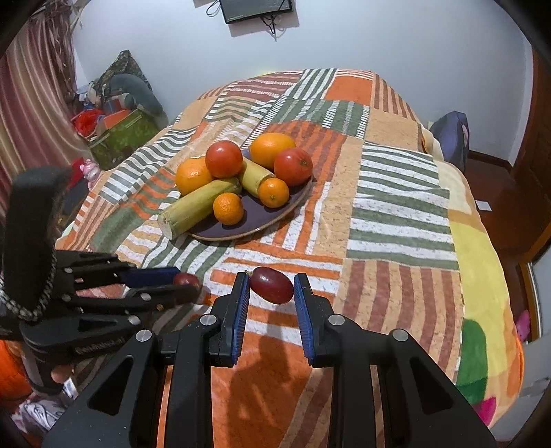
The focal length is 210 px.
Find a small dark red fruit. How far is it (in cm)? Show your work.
Position in the image: (272, 285)
Edges: (265, 299), (279, 271)
Size in pixels = √((279 − 265)² + (299 − 271)²) = 31 px
True size ≈ 1.9 cm
Distance from the camera = focal length × true size / size in pixels = 210 × 1.9 / 31 = 12.9 cm
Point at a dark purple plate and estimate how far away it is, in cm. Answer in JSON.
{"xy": [259, 216], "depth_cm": 24.8}
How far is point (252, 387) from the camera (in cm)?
12.4
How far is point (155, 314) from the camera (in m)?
0.12
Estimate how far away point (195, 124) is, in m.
0.50
